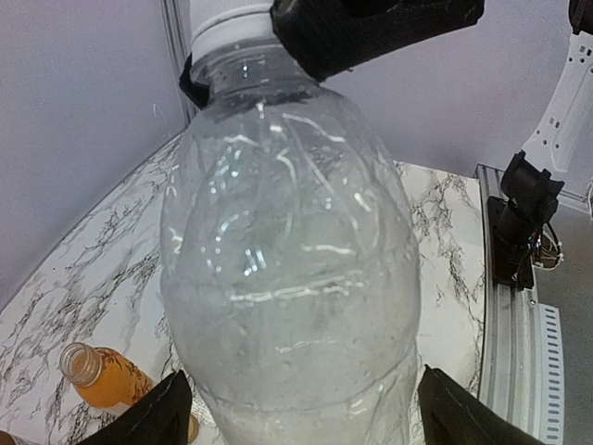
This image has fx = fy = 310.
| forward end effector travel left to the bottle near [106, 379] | 8.3 centimetres |
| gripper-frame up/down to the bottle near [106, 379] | 13.0 centimetres down |
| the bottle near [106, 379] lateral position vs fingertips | 17.9 centimetres to the left |
